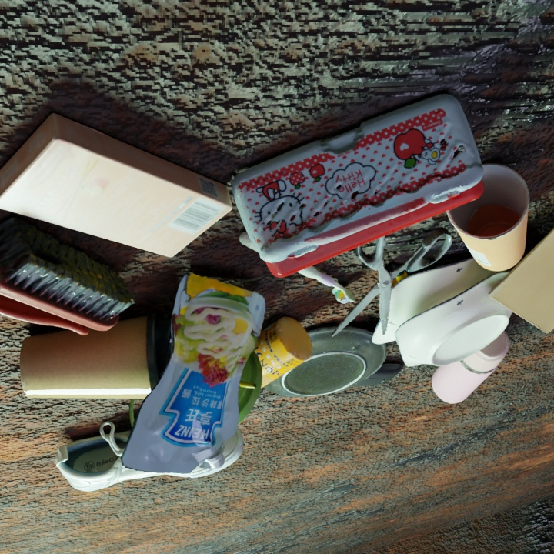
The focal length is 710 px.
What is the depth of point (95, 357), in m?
0.66
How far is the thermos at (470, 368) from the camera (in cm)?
104.4
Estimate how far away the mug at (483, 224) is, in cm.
71.7
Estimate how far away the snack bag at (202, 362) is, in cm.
69.1
